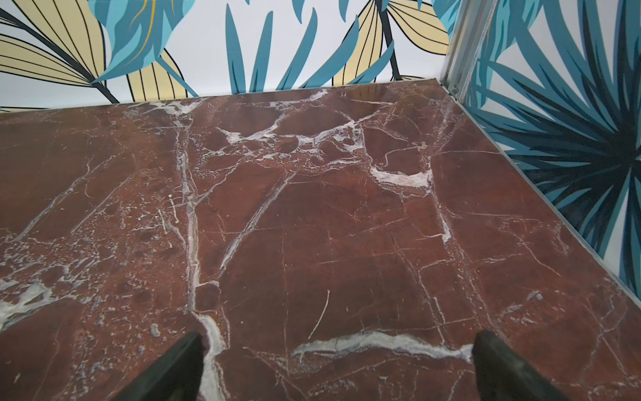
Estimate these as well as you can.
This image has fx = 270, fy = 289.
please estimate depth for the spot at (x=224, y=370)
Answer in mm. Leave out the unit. 179
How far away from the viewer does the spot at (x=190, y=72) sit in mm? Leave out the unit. 402
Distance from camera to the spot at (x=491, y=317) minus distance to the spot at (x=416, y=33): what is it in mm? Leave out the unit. -213
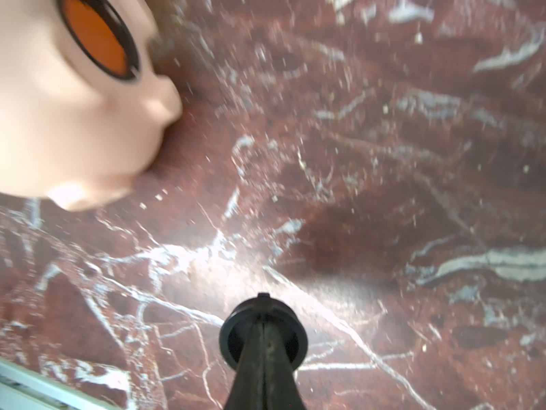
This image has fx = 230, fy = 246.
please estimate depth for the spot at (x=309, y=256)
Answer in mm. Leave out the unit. 159
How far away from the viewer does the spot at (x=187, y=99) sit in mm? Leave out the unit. 165
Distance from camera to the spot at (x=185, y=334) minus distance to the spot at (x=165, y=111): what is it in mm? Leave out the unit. 42
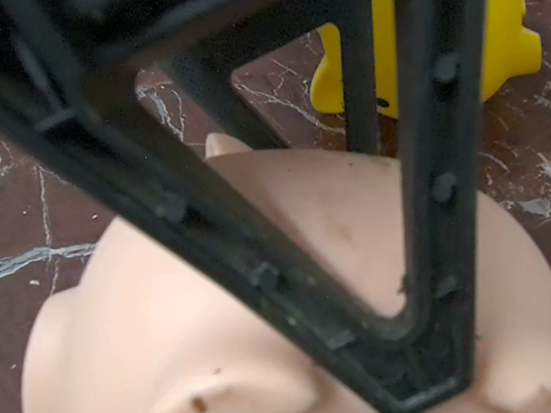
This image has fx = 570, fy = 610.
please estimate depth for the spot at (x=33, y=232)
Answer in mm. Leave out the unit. 264
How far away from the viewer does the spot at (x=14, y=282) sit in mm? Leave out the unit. 245
